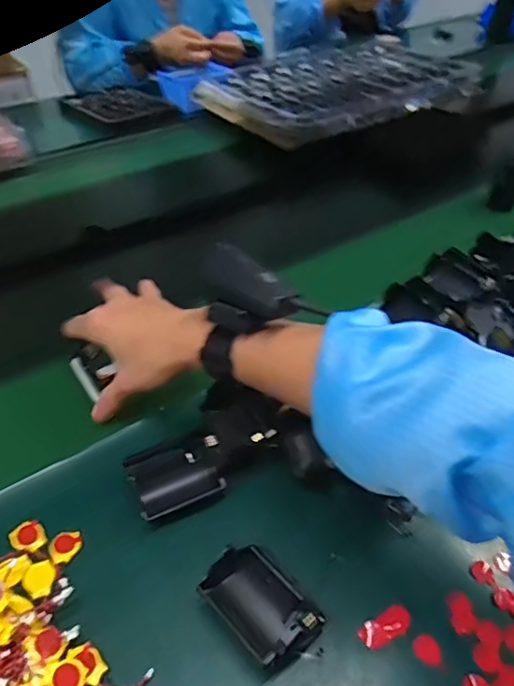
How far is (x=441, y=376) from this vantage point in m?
0.279

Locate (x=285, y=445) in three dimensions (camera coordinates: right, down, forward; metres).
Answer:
(0.023, 0.082, 0.427)

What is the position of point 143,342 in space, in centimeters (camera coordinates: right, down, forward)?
(-8.7, 0.0, 40.7)

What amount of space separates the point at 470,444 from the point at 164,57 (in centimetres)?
115.3

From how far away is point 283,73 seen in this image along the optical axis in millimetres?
1072

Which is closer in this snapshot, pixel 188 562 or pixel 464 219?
pixel 188 562

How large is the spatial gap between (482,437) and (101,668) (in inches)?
10.26

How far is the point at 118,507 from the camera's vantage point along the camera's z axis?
40.0 centimetres

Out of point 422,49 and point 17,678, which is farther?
point 422,49

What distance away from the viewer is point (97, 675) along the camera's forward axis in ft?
1.048

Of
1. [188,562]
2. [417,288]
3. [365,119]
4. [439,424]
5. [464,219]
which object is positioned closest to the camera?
[439,424]

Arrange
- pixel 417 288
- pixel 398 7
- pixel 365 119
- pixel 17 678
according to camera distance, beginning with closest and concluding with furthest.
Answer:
pixel 17 678 → pixel 417 288 → pixel 365 119 → pixel 398 7

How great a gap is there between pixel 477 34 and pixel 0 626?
182.9cm

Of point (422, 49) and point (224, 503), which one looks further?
point (422, 49)

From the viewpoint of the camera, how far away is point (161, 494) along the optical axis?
1.275 feet

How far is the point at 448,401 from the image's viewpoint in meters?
0.270

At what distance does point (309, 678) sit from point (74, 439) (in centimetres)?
26.2

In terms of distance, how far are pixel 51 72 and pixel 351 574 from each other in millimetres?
1179

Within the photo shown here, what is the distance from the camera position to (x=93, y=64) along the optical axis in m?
1.155

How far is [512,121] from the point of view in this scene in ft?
3.386

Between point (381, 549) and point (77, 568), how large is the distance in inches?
8.55

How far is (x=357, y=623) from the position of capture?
1.156ft

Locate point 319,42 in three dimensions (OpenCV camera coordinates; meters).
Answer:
(0.197, -0.951, 1.689)
